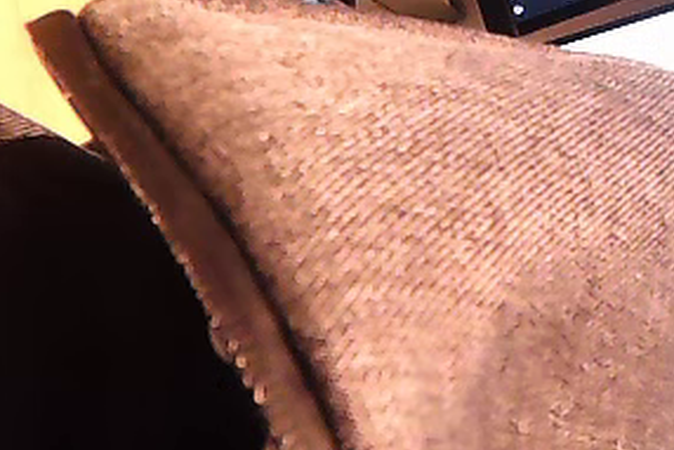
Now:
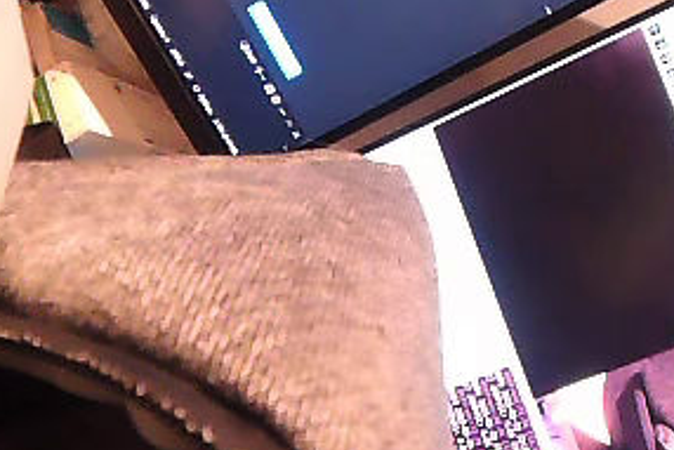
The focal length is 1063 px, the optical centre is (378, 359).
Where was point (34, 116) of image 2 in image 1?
out of view
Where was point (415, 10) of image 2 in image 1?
out of view
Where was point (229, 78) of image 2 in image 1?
out of view
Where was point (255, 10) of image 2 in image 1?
out of view
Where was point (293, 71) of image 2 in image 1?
out of view
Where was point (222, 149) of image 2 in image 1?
out of view
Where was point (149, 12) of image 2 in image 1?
out of view
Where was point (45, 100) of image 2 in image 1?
out of view
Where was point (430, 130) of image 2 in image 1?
out of view
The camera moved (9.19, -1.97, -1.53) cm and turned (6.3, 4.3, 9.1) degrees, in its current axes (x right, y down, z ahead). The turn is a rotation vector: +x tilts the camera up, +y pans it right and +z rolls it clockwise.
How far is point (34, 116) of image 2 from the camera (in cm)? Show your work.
Match in image 1: out of view, so can't triangulate
Depth by eye ~ 68.8 cm
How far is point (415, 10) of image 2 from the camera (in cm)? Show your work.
Match in image 1: out of view, so can't triangulate
Depth by eye ~ 61.4 cm
